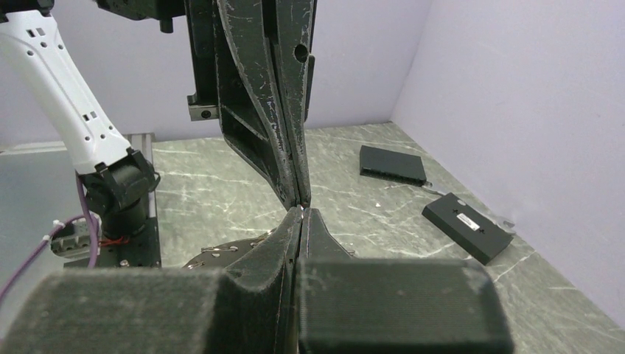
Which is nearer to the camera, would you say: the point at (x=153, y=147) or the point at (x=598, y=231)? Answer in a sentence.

Of the point at (x=153, y=147) and the point at (x=598, y=231), nearest the camera position is the point at (x=598, y=231).

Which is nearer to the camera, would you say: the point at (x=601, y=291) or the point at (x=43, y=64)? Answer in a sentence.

Of the point at (x=601, y=291) and the point at (x=43, y=64), nearest the camera position is the point at (x=43, y=64).

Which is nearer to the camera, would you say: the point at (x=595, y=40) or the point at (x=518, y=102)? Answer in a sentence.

Of the point at (x=595, y=40) and the point at (x=518, y=102), nearest the camera position is the point at (x=595, y=40).

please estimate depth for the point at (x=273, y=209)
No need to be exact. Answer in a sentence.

From the lens, the point at (x=273, y=209) is about 25 in away.

